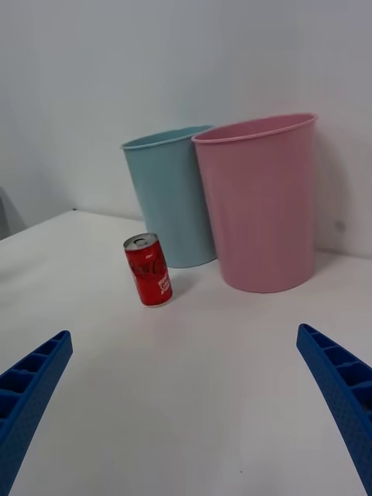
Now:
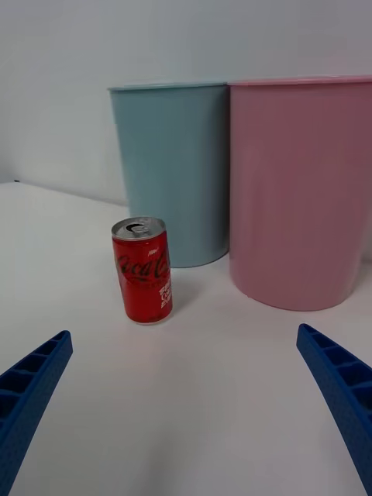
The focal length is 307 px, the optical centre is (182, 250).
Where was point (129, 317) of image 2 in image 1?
[141, 302]
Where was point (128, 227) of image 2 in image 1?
[134, 241]
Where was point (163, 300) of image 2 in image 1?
[162, 289]
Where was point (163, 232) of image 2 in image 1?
[156, 242]
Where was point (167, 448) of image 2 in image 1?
[152, 373]
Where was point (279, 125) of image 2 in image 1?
[219, 168]
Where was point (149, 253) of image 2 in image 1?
[146, 257]
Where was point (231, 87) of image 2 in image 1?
[195, 143]
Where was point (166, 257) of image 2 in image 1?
[161, 259]
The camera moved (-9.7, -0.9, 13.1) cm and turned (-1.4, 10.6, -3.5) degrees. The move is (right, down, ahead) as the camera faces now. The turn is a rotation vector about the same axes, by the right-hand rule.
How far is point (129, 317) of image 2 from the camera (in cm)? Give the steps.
In image 1: (141, 302)
Lens distortion: small
With the camera's turn undone = (141, 302) rotated by (1.4, -10.6, 3.5) degrees = (78, 292)
Parallax in x = 78 - 129 = -51 px
Pixels from centre = 78 - 182 = -104 px
Depth = (focal length * move right - pixels from centre * move ahead) / parallax = (307 * (-9.7) - (-104) * 13.1) / (-51) = (-2977.9 - (-1362.4)) / (-51) = -1615.5 / (-51) = 31.7 cm
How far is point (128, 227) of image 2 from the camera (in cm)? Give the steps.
In image 1: (134, 241)
Lens distortion: small
With the camera's turn undone = (134, 241) rotated by (1.4, -10.6, 3.5) degrees = (74, 228)
Parallax in x = 74 - 128 = -54 px
Pixels from centre = 74 - 182 = -108 px
Depth = (focal length * move right - pixels from centre * move ahead) / parallax = (307 * (-9.7) - (-108) * 13.1) / (-54) = (-2977.9 - (-1414.8)) / (-54) = -1563.1 / (-54) = 28.9 cm
